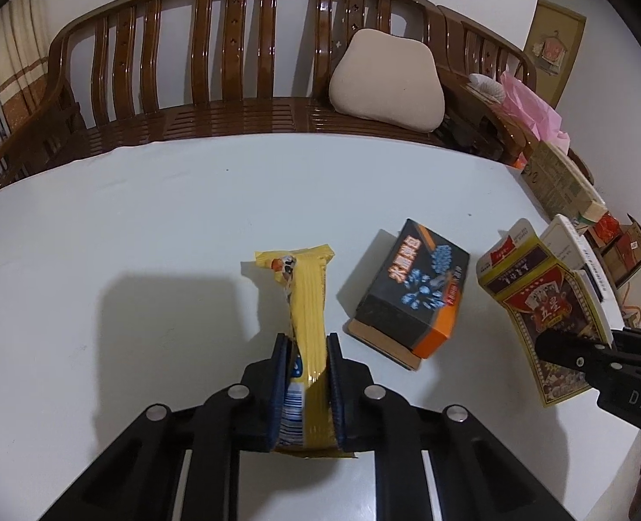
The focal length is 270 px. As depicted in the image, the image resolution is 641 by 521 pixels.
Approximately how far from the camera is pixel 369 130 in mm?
796

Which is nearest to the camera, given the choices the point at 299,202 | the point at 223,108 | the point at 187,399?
the point at 187,399

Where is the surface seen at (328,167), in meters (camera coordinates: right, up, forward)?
(0.008, 0.085, 0.237)

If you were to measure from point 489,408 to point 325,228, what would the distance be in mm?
167

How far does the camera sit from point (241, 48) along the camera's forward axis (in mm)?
719

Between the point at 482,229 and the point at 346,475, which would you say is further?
the point at 482,229

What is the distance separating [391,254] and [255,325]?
0.09 metres

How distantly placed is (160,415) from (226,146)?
250 millimetres

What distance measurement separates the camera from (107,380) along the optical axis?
10.4 cm

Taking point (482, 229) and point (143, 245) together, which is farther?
point (482, 229)

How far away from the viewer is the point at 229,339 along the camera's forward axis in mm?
133

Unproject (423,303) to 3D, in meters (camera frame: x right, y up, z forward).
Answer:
(0.054, -0.022, 0.132)

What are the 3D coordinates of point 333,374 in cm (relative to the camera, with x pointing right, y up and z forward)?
(0.5, -4.0, 8.8)

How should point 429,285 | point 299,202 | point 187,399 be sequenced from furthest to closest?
point 299,202 → point 429,285 → point 187,399

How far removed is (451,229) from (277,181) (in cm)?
15.4

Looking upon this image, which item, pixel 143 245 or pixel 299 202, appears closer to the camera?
pixel 143 245

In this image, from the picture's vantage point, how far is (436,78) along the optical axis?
0.74m

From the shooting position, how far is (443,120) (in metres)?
0.83

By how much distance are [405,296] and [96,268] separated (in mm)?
205

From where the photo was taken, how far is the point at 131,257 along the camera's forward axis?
154 mm

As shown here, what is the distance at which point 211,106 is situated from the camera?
2.708ft

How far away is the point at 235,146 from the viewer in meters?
0.24

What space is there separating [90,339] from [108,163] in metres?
0.21
